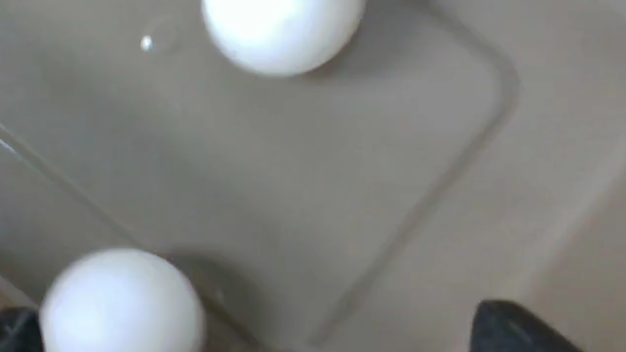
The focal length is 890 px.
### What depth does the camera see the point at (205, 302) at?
It's 24.7 centimeters away.

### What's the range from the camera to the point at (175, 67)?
Its depth is about 24.5 centimeters.

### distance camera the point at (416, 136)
I'd say 24.6 centimeters.

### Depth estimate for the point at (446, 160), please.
The depth is 24.7 centimeters.

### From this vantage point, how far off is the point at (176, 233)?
Looks like 24.6 centimeters.

